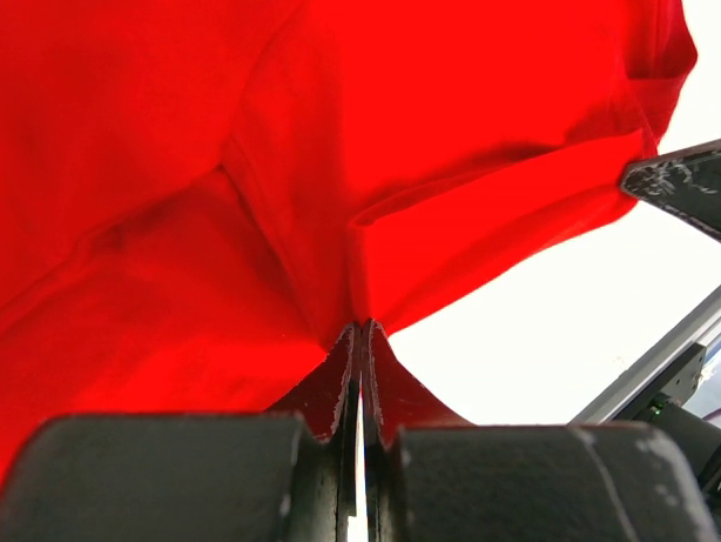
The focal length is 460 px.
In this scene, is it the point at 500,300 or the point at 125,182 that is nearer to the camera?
the point at 125,182

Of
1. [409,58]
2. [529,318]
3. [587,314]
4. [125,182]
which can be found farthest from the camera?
[587,314]

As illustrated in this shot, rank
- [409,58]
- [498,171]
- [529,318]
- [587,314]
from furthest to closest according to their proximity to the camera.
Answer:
[587,314] > [529,318] > [498,171] > [409,58]

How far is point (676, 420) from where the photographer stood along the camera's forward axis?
0.387m

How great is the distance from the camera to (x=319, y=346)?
16.3 cm

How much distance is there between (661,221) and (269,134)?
298 millimetres

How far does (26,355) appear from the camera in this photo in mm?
124

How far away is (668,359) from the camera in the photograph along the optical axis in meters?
0.415

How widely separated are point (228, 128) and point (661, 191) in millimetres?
185

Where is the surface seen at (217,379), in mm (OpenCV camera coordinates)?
(-48, 36, 155)

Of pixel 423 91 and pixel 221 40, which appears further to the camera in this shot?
pixel 423 91

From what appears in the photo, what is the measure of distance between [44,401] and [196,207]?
0.229 feet

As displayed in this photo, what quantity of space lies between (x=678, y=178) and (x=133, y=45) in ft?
0.692

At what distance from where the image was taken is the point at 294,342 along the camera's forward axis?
0.160m

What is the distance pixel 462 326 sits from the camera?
23.4 cm

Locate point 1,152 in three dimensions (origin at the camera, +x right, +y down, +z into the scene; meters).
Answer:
(-0.085, -0.028, 0.109)

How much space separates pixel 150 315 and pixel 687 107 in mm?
321

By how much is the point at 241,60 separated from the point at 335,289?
0.074m

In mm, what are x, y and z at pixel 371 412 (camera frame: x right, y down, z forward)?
(2, 24, 77)

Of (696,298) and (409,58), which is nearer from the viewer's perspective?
(409,58)

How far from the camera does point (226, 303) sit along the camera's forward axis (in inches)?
5.72

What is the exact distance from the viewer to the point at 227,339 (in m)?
0.149

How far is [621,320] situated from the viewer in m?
0.339
